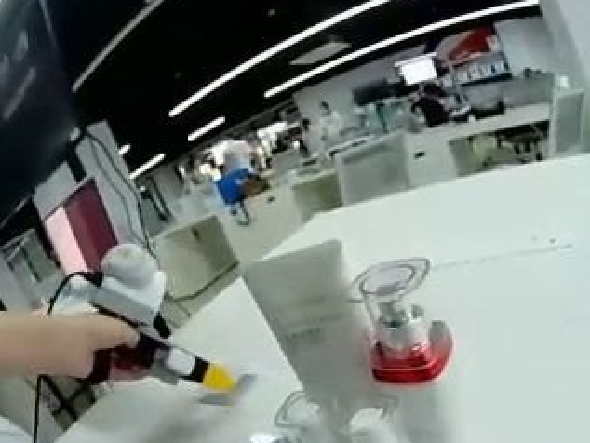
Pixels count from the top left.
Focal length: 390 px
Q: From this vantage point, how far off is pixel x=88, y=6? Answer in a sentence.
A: The image puts pixel x=88, y=6 at a depth of 2.74 m.
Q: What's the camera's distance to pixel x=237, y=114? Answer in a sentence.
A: Pixel x=237, y=114 has a depth from the camera of 5.73 m.
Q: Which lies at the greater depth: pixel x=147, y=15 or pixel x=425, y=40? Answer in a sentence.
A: Comparing pixel x=425, y=40 and pixel x=147, y=15, the more distant object is pixel x=425, y=40.
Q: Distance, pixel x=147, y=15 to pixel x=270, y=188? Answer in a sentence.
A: As the crow flies, pixel x=147, y=15 to pixel x=270, y=188 is 2.29 m.
